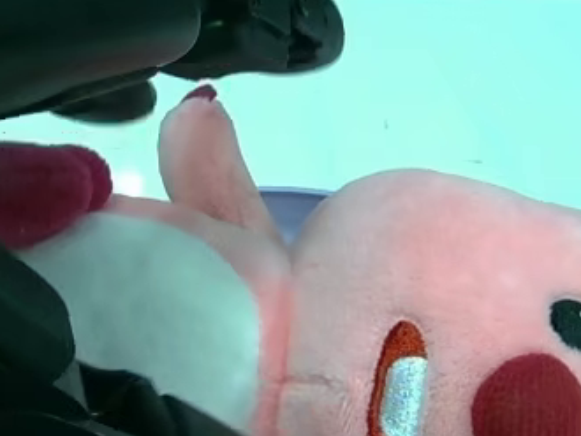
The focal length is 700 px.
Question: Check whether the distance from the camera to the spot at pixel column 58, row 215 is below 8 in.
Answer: yes

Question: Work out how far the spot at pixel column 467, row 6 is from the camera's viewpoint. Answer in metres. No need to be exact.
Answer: 0.48 m

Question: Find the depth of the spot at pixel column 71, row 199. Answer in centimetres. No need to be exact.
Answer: 11 cm

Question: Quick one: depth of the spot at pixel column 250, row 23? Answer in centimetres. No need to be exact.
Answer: 12 cm

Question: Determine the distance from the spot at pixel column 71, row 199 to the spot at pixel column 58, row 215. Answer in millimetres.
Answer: 3 mm

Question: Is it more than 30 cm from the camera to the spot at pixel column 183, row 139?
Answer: no

